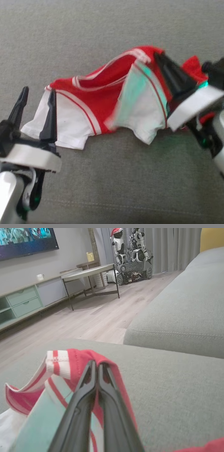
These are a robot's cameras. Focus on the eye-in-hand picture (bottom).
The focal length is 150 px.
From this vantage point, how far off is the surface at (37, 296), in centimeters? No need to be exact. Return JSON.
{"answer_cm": 215}
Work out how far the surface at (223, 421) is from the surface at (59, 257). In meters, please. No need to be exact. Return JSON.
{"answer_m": 3.24}
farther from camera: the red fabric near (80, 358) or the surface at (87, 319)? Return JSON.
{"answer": "surface at (87, 319)"}
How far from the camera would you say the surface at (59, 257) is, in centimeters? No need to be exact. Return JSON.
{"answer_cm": 279}
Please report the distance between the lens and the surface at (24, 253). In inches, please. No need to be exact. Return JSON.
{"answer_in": 86}
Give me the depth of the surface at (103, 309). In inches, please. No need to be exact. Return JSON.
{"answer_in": 81}
